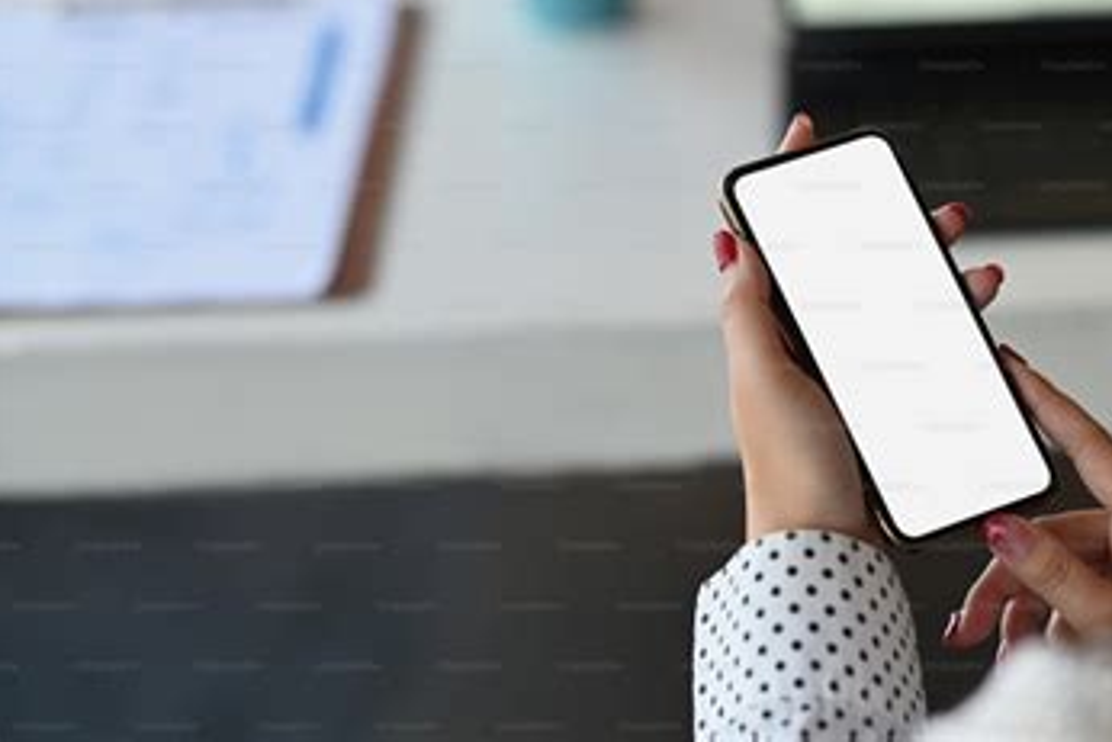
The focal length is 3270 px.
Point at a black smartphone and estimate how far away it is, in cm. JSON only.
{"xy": [888, 332], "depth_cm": 112.5}
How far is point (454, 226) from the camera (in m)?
1.489
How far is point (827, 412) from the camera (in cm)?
111.7
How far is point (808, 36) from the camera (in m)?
1.503
